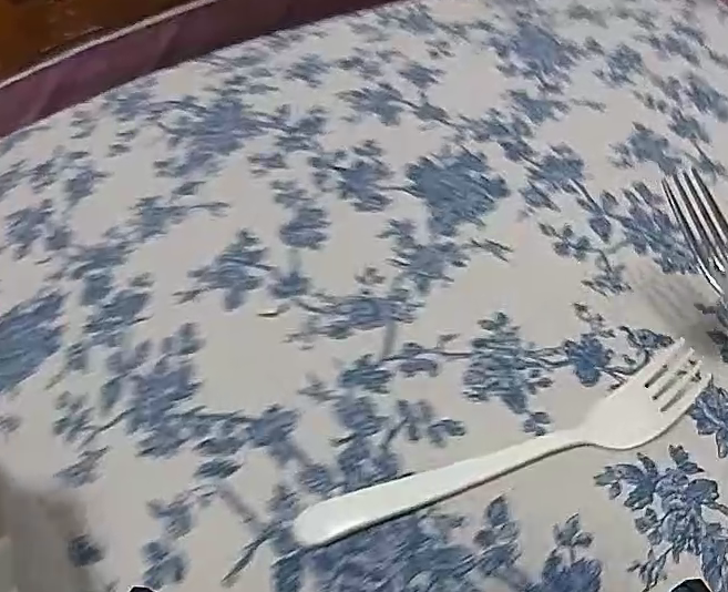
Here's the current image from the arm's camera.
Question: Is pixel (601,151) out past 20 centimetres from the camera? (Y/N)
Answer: Y

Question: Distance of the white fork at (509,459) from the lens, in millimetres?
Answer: Relative to the camera, the white fork at (509,459) sits at a depth of 219 millimetres.

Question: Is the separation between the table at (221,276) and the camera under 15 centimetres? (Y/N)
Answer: N

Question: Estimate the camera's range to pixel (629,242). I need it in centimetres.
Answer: Looking through the camera, pixel (629,242) is about 30 centimetres away.

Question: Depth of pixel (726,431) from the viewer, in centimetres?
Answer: From the viewpoint of this photo, pixel (726,431) is 22 centimetres away.

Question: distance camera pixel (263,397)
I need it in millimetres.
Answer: The camera sees pixel (263,397) at a depth of 259 millimetres.

